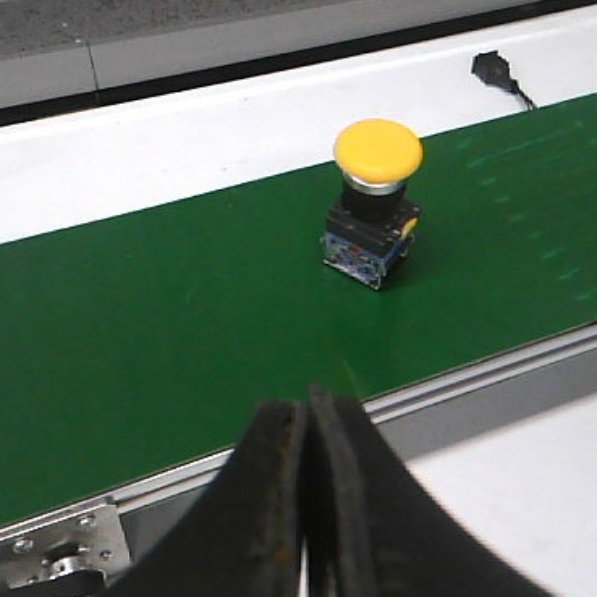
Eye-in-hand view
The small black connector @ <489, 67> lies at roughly 60.0 cm from the camera.
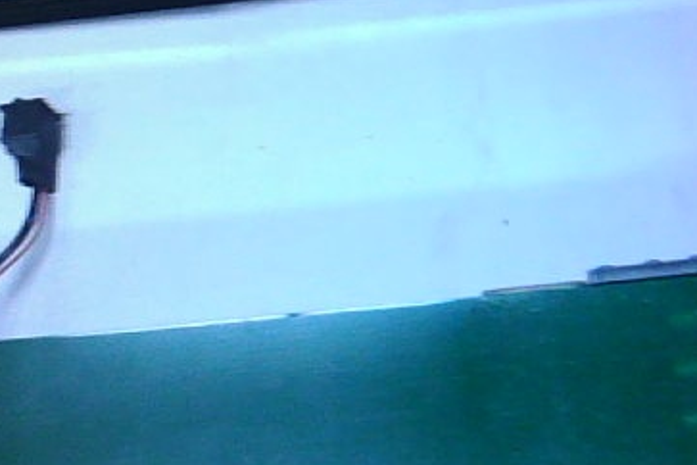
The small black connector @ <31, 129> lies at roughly 39.7 cm from the camera.
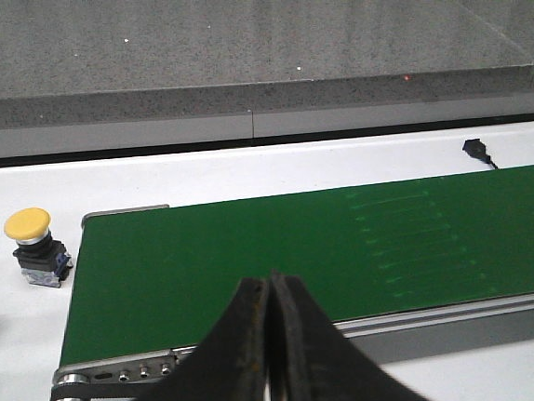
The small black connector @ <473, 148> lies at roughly 60.3 cm from the camera.
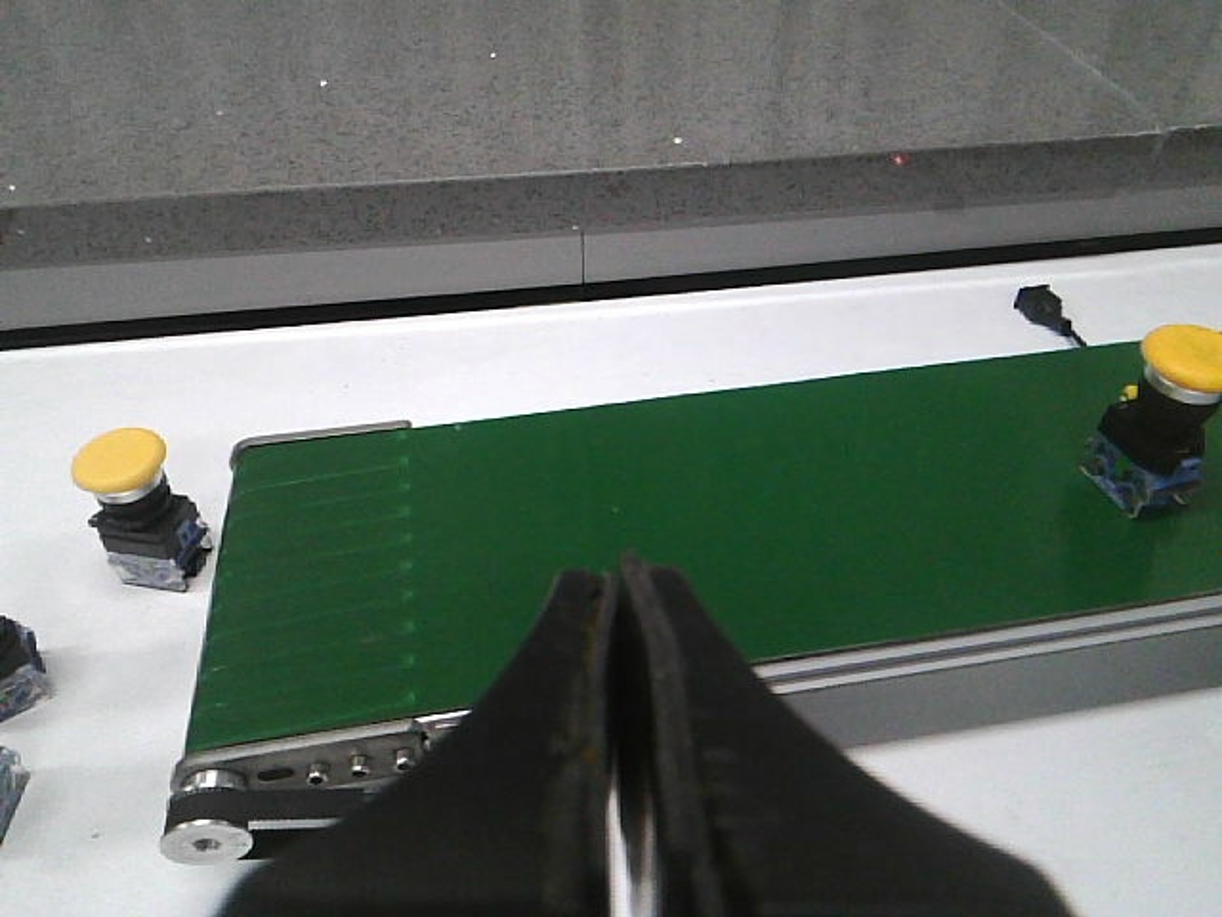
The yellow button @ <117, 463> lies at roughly 40.6 cm from the camera.
